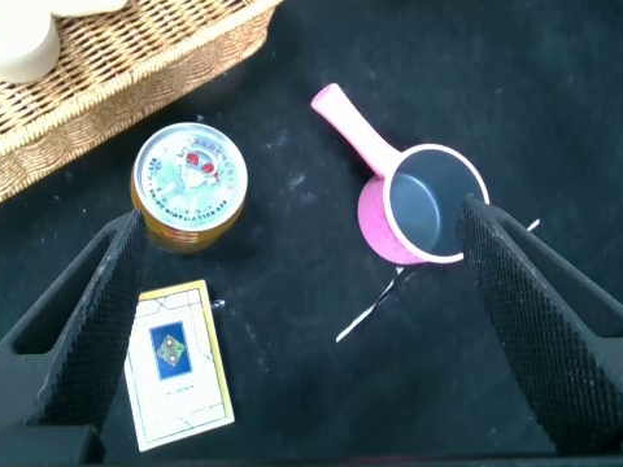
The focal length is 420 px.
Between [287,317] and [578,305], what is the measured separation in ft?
0.775

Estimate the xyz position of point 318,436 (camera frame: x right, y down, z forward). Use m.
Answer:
(0.005, 0.147, 0.305)

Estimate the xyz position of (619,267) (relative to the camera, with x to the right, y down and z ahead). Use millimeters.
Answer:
(301, 34, 442)

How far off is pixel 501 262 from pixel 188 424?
0.774 feet

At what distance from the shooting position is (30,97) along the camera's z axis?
0.870 feet

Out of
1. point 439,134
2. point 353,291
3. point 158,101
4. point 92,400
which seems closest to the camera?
point 92,400

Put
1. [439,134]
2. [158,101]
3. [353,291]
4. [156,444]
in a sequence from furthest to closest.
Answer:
[439,134] > [353,291] > [158,101] > [156,444]

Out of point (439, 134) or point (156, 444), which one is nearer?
point (156, 444)

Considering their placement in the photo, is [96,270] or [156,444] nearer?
[96,270]

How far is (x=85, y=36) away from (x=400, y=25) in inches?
10.54

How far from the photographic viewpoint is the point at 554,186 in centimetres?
42.7

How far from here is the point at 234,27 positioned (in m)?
0.263

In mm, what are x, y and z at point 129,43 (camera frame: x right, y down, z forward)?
(-134, -140, 293)

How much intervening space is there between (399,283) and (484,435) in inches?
5.59

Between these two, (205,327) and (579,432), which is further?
(205,327)

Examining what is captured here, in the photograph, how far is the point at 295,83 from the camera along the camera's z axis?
1.120 ft

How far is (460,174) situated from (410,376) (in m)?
0.162

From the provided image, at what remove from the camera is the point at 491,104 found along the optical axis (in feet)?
1.355

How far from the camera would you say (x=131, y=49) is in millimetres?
294

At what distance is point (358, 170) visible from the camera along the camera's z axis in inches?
13.82

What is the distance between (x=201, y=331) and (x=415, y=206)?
202 mm

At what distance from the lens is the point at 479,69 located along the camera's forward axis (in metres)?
0.414

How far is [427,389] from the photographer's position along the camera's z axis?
0.342m
